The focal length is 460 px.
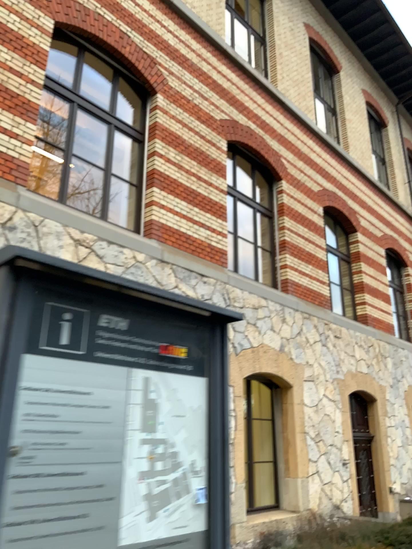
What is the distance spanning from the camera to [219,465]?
190cm

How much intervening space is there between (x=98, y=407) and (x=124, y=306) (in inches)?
15.3

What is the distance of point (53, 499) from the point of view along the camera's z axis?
139 centimetres

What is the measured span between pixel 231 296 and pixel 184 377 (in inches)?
19.5

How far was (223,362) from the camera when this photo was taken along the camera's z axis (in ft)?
6.78

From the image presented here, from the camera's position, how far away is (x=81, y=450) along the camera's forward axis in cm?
150

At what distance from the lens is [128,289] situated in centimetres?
174

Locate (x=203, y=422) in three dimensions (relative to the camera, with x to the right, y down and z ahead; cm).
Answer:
(-1, 65, 194)

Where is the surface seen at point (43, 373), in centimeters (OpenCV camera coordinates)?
(-52, 33, 147)

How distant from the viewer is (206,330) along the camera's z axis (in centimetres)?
208

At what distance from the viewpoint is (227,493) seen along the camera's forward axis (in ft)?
6.18

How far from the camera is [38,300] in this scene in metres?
1.50

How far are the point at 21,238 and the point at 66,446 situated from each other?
3499mm

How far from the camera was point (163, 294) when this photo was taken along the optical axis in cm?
183

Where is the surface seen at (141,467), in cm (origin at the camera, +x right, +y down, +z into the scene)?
(-23, 72, 166)
